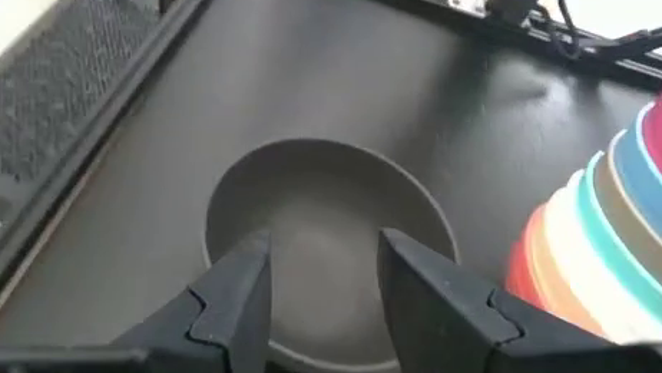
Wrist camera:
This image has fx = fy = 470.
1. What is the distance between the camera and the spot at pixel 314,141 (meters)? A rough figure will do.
Its depth is about 0.33 meters.
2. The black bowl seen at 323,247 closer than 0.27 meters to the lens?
No.
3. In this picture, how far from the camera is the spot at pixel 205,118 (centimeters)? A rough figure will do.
Somewhere near 39 centimeters.
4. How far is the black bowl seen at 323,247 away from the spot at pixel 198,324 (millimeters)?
Around 287 millimeters, point to point.
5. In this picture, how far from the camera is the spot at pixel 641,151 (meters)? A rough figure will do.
0.24 meters, roughly.
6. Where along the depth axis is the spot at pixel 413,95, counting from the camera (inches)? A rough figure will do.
19 inches from the camera.
